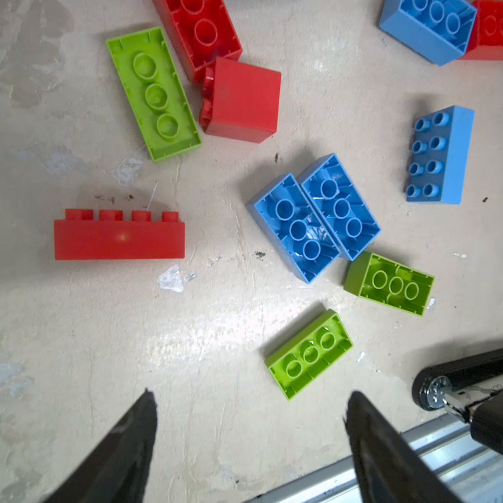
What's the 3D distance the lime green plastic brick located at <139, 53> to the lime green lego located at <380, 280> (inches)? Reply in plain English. Straight-line distance, the lime green plastic brick located at <139, 53> to the lime green lego located at <380, 280>: 8.4 in.
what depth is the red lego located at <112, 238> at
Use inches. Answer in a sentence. The red lego located at <112, 238> lies at roughly 5.8 in from the camera.
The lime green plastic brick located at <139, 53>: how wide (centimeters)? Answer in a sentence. From the image, the width of the lime green plastic brick located at <139, 53> is estimated at 3.1 cm.
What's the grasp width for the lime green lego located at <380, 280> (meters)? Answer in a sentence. The lime green lego located at <380, 280> measures 0.031 m across.
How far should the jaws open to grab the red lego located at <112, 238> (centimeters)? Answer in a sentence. The physical width of the red lego located at <112, 238> comes out to 2.5 cm.
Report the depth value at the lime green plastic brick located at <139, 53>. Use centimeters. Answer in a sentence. The distance between the lens and the lime green plastic brick located at <139, 53> is 16.0 cm.
